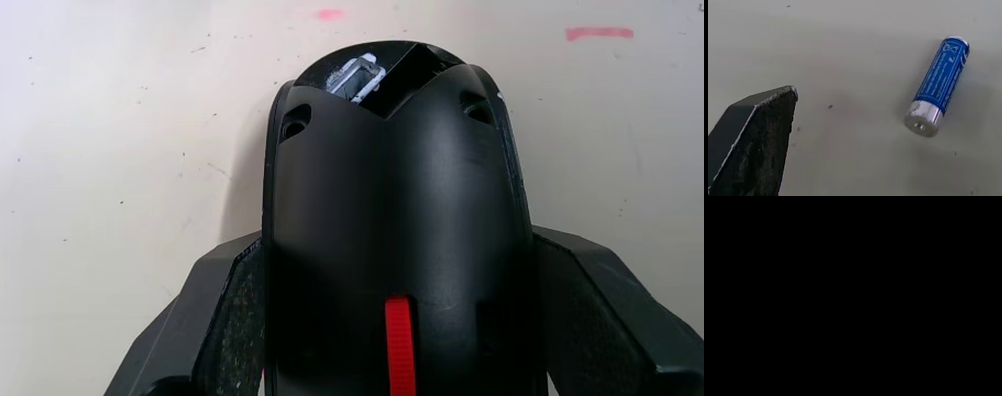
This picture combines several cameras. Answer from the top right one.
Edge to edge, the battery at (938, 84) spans 13 mm.
